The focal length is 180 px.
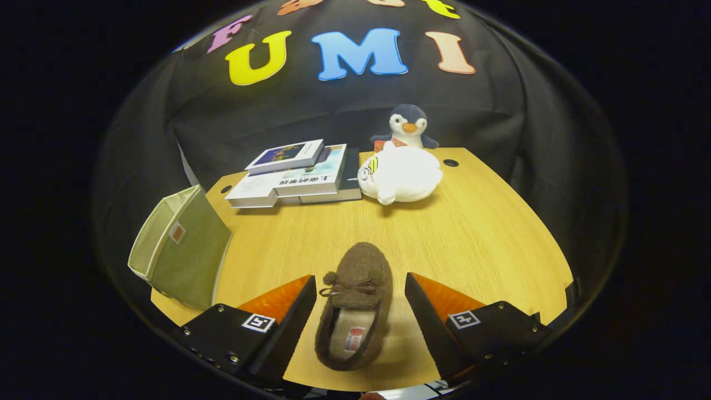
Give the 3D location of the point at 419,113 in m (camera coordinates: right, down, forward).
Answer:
(0.149, -0.271, 0.387)

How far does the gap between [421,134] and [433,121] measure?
0.865ft

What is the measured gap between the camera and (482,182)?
440 millimetres

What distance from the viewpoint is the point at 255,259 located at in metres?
0.326

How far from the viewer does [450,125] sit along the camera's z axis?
2.011 feet

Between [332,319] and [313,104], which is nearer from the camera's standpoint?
[332,319]

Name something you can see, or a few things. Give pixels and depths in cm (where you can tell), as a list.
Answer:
- penguin toy (408, 126): 40.5 cm
- rounded white plush (401, 175): 36.4 cm
- table (472, 234): 31.5 cm
- olive fabric storage box (186, 250)

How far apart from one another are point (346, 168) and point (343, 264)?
33.7cm

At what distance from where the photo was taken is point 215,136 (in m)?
0.616

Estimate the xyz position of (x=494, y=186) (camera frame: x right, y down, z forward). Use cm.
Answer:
(38.5, -6.9, 42.1)

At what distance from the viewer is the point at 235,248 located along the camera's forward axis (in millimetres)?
353

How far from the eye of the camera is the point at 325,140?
71.3 centimetres

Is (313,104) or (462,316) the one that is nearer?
(462,316)

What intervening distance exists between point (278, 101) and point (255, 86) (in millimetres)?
151

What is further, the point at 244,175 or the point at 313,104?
the point at 244,175

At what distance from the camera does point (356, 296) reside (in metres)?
0.188

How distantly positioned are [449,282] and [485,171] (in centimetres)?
44.7

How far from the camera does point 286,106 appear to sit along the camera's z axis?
59.3cm
